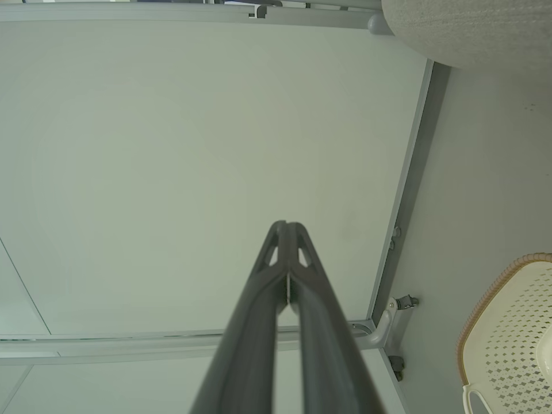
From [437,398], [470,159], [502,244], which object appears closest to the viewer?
[502,244]

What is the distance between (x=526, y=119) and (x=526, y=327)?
0.36 meters

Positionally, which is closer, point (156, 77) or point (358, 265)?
point (156, 77)

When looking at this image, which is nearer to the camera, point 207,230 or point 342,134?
point 342,134

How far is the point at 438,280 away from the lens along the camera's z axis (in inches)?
29.72

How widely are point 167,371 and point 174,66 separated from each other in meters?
0.85

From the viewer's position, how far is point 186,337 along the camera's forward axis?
3.299 feet

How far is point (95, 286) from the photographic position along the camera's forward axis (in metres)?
0.90

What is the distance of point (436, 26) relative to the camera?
258mm

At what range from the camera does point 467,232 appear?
64.5 centimetres

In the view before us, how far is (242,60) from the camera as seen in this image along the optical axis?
2.097 ft

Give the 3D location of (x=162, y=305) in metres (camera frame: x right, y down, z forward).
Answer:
(-0.386, 0.335, 0.957)

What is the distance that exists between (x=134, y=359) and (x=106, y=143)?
26.75 inches

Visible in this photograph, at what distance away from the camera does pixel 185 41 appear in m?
0.61

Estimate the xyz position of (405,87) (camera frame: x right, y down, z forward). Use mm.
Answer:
(317, -293, 684)

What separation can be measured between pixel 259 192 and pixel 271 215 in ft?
0.26

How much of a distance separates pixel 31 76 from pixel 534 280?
102.4 centimetres

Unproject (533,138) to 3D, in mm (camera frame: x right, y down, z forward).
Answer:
(454, -120, 478)

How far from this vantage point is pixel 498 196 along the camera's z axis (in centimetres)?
55.6

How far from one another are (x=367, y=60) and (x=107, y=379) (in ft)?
3.71

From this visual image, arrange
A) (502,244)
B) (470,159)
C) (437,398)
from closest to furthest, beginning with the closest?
(502,244)
(470,159)
(437,398)

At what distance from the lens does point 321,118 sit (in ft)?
2.32
